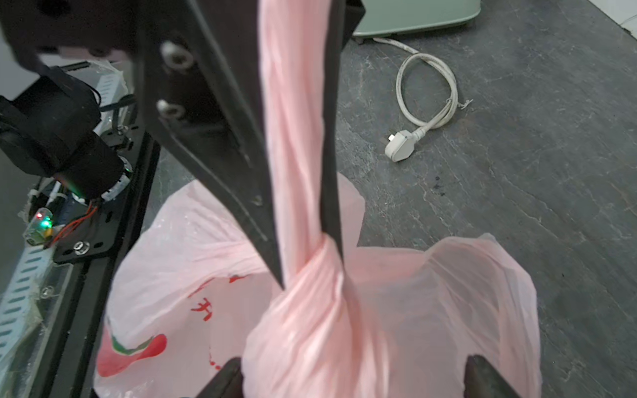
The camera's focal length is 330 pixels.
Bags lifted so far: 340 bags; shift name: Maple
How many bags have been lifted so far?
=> 340 bags
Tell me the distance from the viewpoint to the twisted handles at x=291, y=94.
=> Roughly 6.9cm.
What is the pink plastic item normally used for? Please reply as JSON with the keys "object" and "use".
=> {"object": "plastic bag", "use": "carrying or holding goods"}
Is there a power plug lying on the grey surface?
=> Yes, a white plug with a coiled cord is lying on it.
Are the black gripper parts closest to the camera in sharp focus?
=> No, the parts closest to the camera look blurry.
